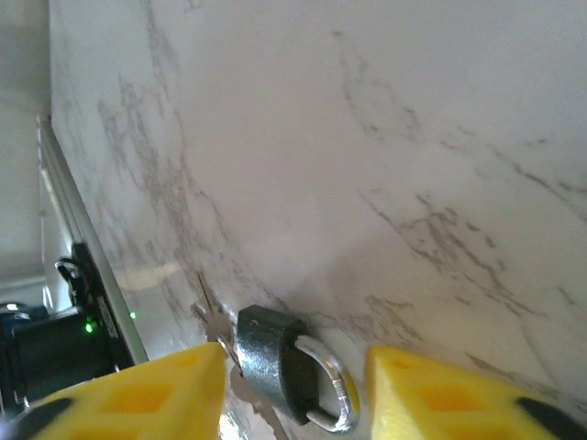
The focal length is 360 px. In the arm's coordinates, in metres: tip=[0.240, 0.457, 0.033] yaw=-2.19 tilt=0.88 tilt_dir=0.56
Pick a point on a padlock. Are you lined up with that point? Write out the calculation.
Padlock: at (278, 353)
Spot straight below the gripper: (343, 340)
Error right in the image: about -0.015 m
Error up in the image: about -0.005 m
Image right, in the arm's axes = (cos(yaw), sin(yaw)) = (cos(-2.19), sin(-2.19)) = (-0.580, -0.814)
Image up, in the arm's axes = (-sin(yaw), cos(yaw)) = (0.814, -0.580)
Move = error right * image right + error up * image up = -0.015 * (-0.580, -0.814) + (-0.005) * (0.814, -0.580) = (0.005, 0.015) m
Target = tip + move = (0.240, 0.457) + (0.005, 0.015) = (0.245, 0.472) m
Length of the move = sqrt(0.005^2 + 0.015^2) = 0.016 m
Lined up (within 0.02 m)? 0.016 < 0.02, so yes
